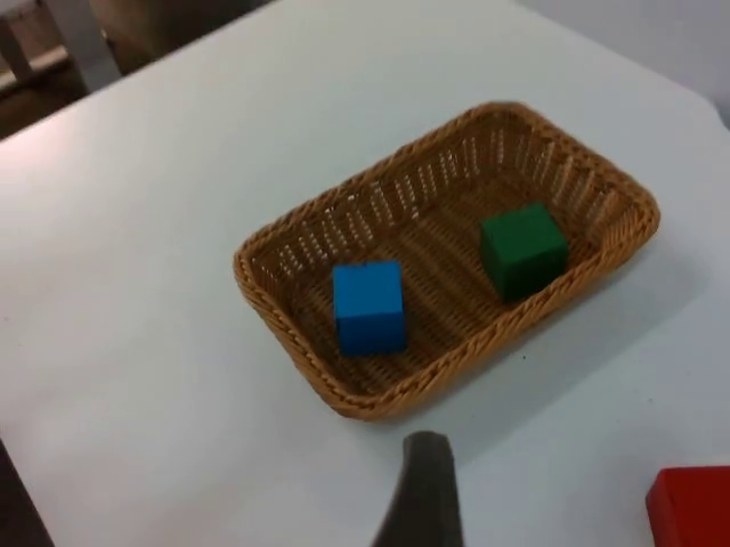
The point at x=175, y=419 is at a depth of 529 millimetres.
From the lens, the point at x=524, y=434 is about 495 millimetres away.
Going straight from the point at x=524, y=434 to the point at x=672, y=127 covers 367 millimetres.
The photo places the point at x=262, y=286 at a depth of 537 millimetres.
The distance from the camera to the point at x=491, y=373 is 528 millimetres.
